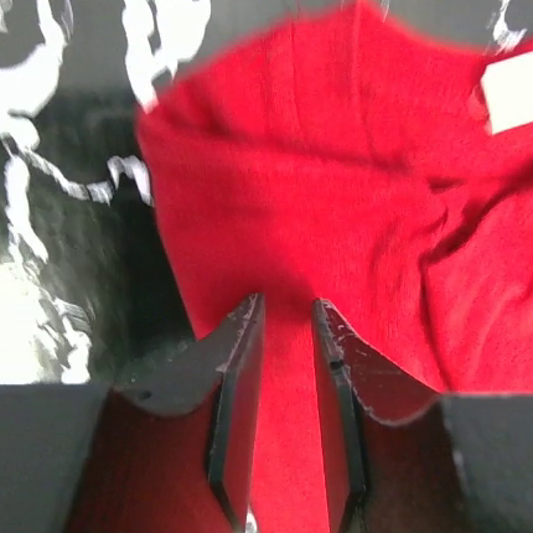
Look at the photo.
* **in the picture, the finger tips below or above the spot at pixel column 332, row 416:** above
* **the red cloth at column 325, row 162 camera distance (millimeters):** 152
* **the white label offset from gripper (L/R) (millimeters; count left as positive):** -82
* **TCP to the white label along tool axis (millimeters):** 70
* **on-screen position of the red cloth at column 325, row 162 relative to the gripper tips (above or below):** above
